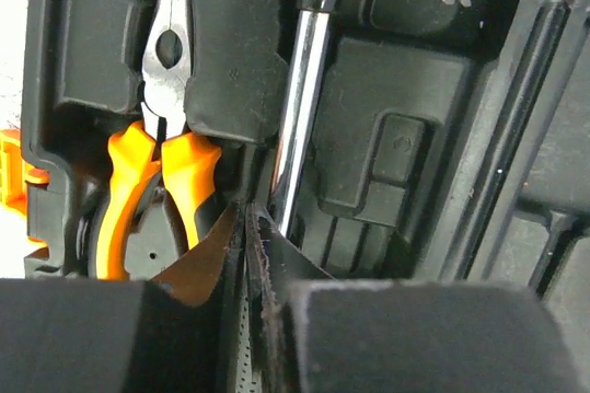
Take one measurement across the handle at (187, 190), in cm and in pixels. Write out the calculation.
True size: about 1.7 cm
Opposite edges: (168, 191), (215, 189)
Size in pixels = sqrt((215 - 168)^2 + (191 - 189)^2) = 47 px
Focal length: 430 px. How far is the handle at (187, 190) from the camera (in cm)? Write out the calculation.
Distance = focal length * true size / size in pixels = 430 * 1.7 / 47 = 15.6 cm
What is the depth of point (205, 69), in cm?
13.6
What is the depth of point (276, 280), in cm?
8.0
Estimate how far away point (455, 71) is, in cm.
12.0
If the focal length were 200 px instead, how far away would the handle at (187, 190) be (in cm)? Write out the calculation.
Distance = focal length * true size / size in pixels = 200 * 1.7 / 47 = 7.2 cm
